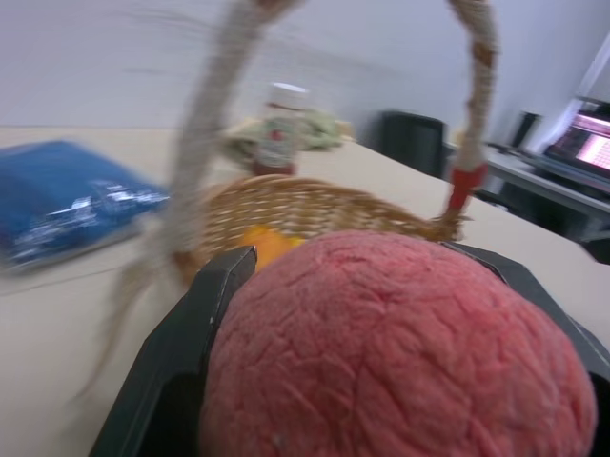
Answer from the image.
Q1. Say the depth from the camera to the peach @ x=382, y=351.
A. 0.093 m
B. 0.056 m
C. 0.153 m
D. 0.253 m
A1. B. 0.056 m

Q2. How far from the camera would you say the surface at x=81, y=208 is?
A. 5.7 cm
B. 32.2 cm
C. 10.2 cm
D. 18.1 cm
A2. B. 32.2 cm

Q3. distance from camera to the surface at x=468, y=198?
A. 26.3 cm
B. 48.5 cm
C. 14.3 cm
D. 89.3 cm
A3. A. 26.3 cm

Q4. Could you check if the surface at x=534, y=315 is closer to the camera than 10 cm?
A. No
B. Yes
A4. B. Yes

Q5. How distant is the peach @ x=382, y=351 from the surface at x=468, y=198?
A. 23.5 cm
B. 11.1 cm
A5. A. 23.5 cm

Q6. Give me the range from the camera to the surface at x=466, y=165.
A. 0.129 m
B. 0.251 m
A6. B. 0.251 m

